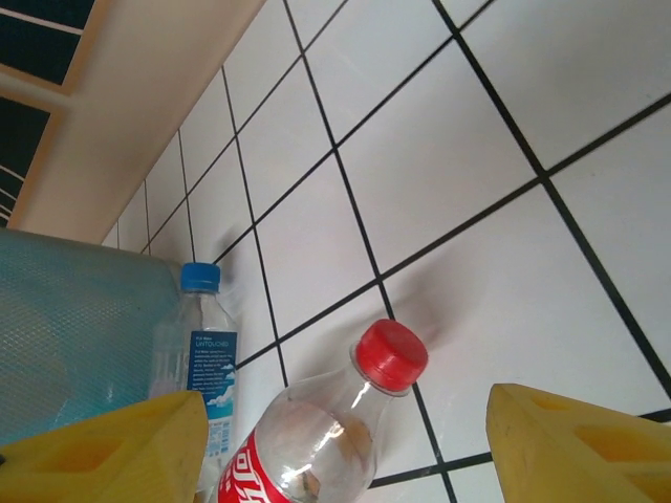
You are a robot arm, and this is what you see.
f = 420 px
Operator: Viewed from the camera, which direction does the blue-capped bottle at pixel (200, 346) move if it trades places with the red-capped bottle at pixel (326, 430): right or left?
Robot: right
Operator: A robot computes the horizontal offset from the blue-capped bottle at pixel (200, 346) to the red-capped bottle at pixel (326, 430) in image pixels, with x increasing rightward. Is that offset positive or negative?
Robot: positive
Operator: Moving straight at a fixed speed, which of the red-capped bottle at pixel (326, 430) or the blue-capped bottle at pixel (200, 346) would take the camera fewer seconds to touch?
Robot: the red-capped bottle
Operator: If the image is revealed gradually from the bottom up, which of the blue-capped bottle at pixel (200, 346) or the red-capped bottle at pixel (326, 430) appears last?
Robot: the blue-capped bottle
